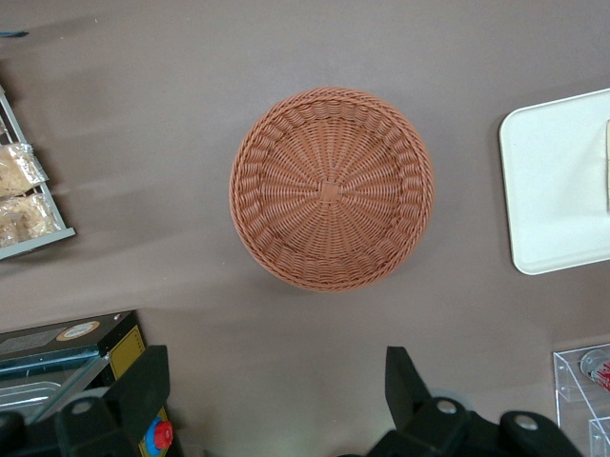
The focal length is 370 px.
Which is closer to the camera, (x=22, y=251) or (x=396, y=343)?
(x=22, y=251)

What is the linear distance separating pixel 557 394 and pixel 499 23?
2.061 feet

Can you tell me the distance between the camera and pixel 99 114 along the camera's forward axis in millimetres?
564

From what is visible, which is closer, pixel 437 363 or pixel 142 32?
pixel 142 32

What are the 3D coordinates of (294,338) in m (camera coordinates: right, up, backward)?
(-0.022, -0.183, -0.642)

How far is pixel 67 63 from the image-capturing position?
548 mm

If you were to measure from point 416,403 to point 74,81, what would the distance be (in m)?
0.649

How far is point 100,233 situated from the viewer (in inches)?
23.82

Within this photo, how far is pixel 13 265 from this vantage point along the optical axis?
2.030 ft

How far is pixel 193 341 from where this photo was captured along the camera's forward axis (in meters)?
0.646

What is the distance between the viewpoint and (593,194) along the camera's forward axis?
579mm

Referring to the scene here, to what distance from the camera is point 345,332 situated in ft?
2.095

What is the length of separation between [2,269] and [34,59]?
0.347m

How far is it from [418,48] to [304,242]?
0.335m

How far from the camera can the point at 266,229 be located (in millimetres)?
579

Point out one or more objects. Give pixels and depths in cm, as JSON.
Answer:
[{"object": "tray", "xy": [553, 191], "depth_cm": 57.9}, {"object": "basket", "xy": [332, 187], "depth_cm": 57.3}]

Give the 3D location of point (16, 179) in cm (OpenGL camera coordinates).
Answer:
(-42.5, 7.9, -53.7)
